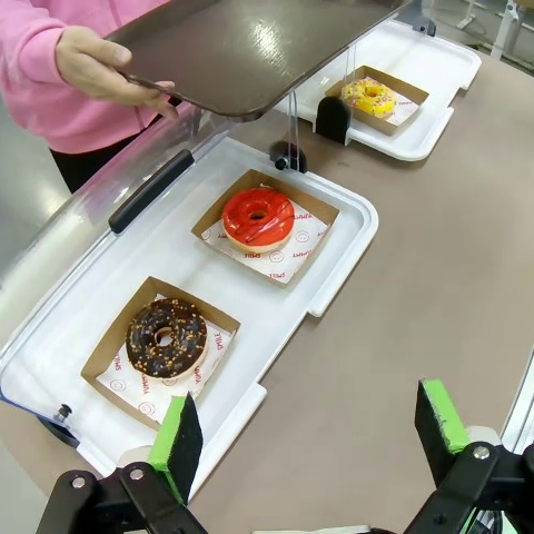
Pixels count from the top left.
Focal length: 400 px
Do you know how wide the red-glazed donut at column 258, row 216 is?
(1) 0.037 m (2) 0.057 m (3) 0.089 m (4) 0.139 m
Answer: 3
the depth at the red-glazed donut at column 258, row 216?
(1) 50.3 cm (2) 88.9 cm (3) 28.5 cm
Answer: 1
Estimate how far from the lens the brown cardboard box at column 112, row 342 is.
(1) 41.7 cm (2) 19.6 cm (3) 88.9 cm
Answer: 1
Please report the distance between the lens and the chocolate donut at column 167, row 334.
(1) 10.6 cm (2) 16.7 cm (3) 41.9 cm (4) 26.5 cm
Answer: 3
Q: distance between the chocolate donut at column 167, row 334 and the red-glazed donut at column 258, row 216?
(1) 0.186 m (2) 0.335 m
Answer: 1
